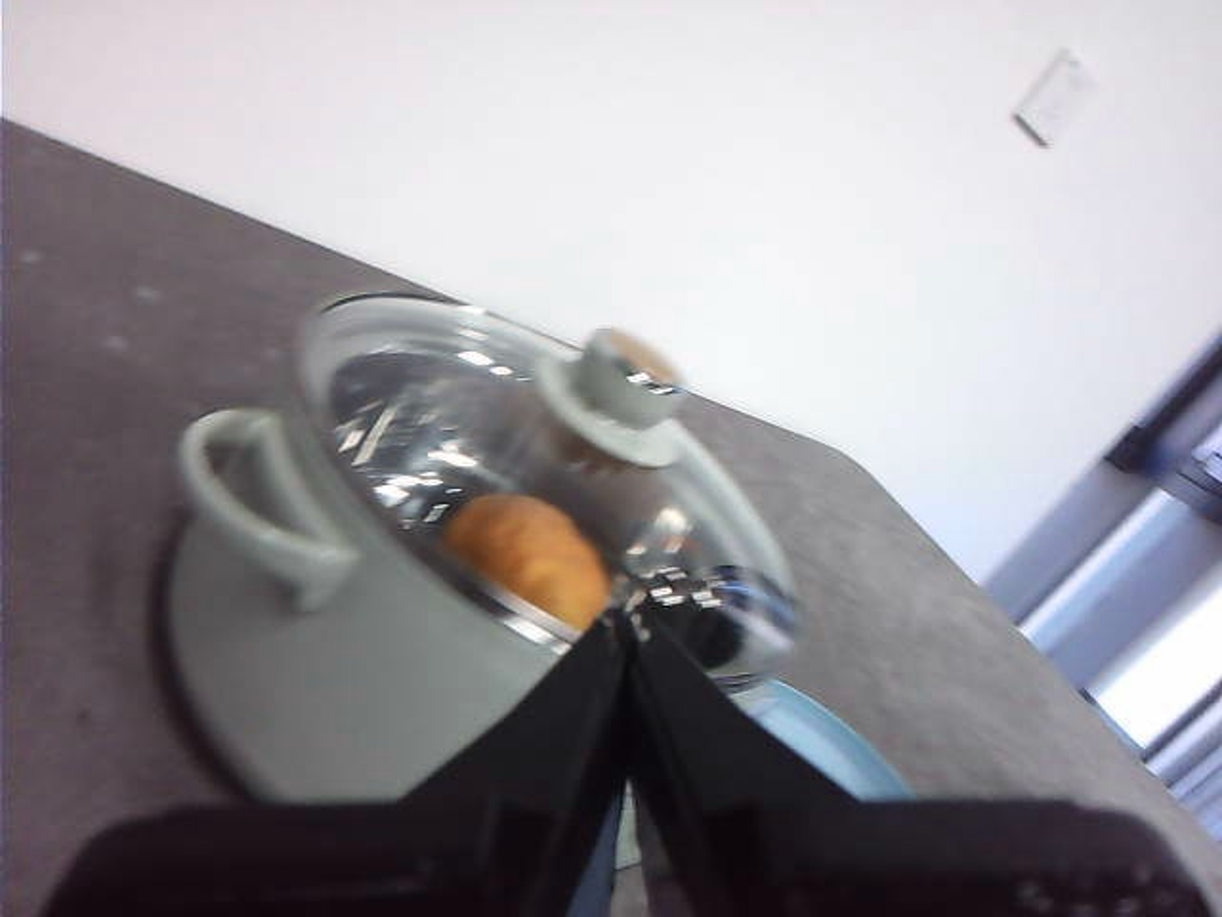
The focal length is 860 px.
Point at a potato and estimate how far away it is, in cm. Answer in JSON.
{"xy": [529, 547], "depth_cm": 36.8}
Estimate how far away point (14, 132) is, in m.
0.64
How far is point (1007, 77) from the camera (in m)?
0.93
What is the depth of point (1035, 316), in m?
1.18
